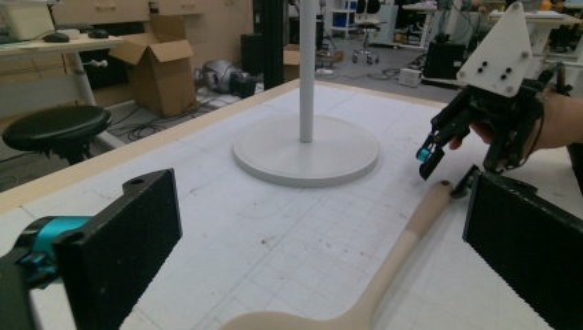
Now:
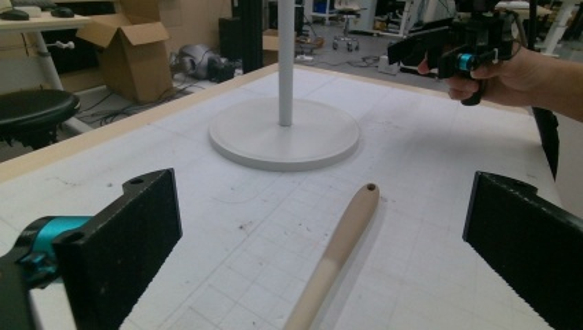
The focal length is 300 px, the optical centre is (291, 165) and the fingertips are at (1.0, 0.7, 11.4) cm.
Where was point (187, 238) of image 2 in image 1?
[211, 251]
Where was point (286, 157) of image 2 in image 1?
[307, 173]
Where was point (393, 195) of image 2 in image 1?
[412, 213]
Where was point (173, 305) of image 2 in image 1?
[200, 316]
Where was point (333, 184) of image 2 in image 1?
[352, 201]
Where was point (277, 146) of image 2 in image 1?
[298, 162]
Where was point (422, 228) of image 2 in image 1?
[442, 247]
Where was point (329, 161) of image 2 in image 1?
[349, 178]
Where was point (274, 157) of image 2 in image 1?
[295, 173]
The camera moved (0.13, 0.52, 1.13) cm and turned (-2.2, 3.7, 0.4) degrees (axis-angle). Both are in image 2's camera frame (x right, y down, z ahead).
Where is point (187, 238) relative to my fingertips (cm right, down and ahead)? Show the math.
Same point in image 1: (211, 251)
Lens distortion: small
With the camera's turn undone = (211, 251) rotated by (2.2, -3.7, -0.4) degrees = (191, 241)
Disparity in x = 191 - 187 = 4 px, too small to triangulate
Estimated depth ≈ 25.2 cm
Right of the camera = (x - centre x) · depth / focal length = (187 - 291) · 25.2 / 300 = -8.7 cm
Down from the camera = (y - centre y) · depth / focal length = (238 - 165) · 25.2 / 300 = 6.1 cm
Offset = (right, down, depth) - fingertips = (-8.7, 6.1, 25.2) - (1.0, 0.7, 11.4) = (-9.7, 5.4, 13.8) cm
Would the fingertips close on that exact spot? no
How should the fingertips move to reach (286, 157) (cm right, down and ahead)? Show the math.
Same point in image 1: (307, 173)
Lens distortion: small
With the camera's turn undone = (307, 173) rotated by (2.2, -3.7, -0.4) degrees = (288, 161)
Disparity in y = 161 - 157 = 4 px, too small to triangulate
Estimated depth ≈ 34.7 cm
Right of the camera = (x - centre x) · depth / focal length = (286 - 291) · 34.7 / 300 = -0.6 cm
Down from the camera = (y - centre y) · depth / focal length = (157 - 165) · 34.7 / 300 = -0.9 cm
Offset = (right, down, depth) - fingertips = (-0.6, -0.9, 34.7) - (1.0, 0.7, 11.4) = (-1.6, -1.6, 23.3) cm
Would the fingertips close on that exact spot? no
